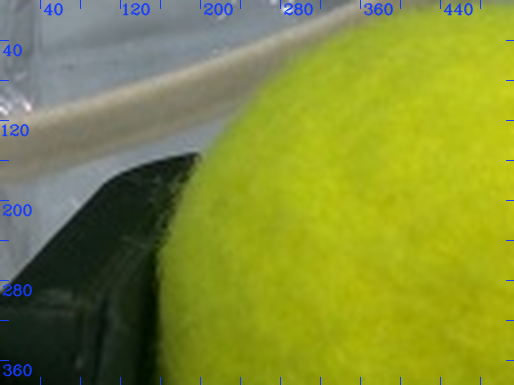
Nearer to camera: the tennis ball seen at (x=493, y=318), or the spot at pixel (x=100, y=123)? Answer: The tennis ball seen at (x=493, y=318)
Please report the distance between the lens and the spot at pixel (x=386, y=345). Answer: 2.4 in
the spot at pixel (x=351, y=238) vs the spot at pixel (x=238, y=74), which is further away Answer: The spot at pixel (x=238, y=74)
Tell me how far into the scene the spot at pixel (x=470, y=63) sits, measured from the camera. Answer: 2.7 in
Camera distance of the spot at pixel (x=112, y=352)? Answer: 2.9 in
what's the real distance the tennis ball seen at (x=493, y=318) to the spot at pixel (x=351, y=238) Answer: 0.5 in
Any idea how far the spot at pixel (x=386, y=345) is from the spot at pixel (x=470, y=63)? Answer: 1.0 in
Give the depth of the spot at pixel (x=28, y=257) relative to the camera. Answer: 13.4 in
